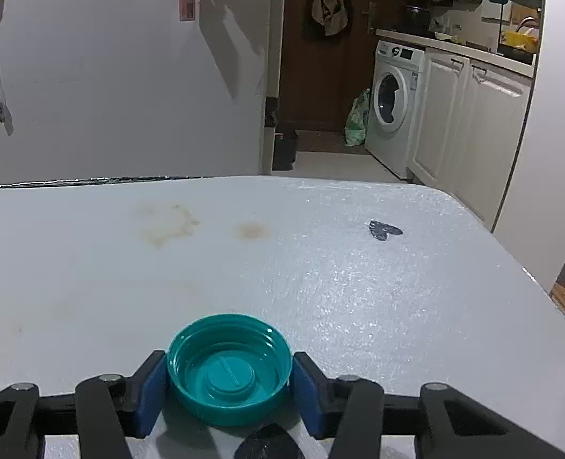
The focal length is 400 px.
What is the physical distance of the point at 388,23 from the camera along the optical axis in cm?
270.6

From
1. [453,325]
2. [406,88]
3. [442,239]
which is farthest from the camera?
[406,88]

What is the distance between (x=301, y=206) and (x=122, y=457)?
25.5cm

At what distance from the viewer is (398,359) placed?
0.593 feet

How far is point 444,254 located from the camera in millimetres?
269

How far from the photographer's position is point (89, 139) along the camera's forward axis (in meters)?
0.790

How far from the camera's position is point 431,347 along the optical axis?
0.190 metres

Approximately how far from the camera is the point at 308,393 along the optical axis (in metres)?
0.116

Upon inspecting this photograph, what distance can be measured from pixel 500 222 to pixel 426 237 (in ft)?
4.847

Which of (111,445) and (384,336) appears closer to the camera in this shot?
(111,445)

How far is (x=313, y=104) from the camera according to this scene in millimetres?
2928

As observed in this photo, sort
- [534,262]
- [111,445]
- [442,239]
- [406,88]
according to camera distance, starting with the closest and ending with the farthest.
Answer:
[111,445], [442,239], [534,262], [406,88]

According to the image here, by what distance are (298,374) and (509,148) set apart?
5.504 ft

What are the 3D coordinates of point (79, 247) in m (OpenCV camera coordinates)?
(-0.129, 0.010, 0.234)

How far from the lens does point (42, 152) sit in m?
0.778

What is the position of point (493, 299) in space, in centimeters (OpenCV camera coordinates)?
(13.6, 4.1, 22.9)

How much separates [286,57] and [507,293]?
2.775m

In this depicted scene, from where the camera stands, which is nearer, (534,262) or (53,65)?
(53,65)

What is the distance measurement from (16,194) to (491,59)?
1.806 m

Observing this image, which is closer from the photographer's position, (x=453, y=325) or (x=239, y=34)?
(x=453, y=325)

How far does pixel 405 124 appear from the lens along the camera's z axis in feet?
7.585

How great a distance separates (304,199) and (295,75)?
2700 mm

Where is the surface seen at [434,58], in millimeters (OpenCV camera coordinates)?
(843, -937, 1942)
